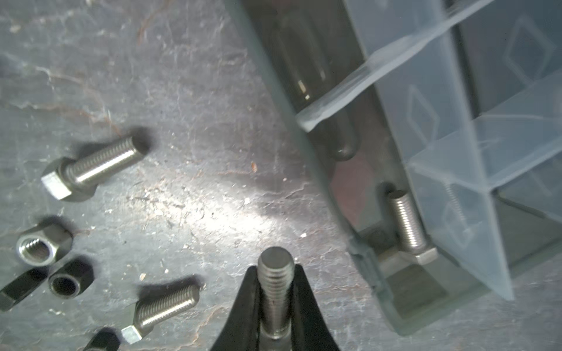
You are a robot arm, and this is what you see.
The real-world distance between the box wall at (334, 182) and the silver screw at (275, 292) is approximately 9.5 centimetres.
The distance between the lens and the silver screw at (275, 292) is 6.9 centimetres.
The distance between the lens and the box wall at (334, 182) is 14.7 centimetres.
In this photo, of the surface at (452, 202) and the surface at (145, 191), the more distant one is the surface at (145, 191).
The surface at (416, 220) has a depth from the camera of 14.3 centimetres.
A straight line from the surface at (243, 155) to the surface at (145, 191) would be 7.4 centimetres long.
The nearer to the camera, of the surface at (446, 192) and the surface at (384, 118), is the surface at (446, 192).
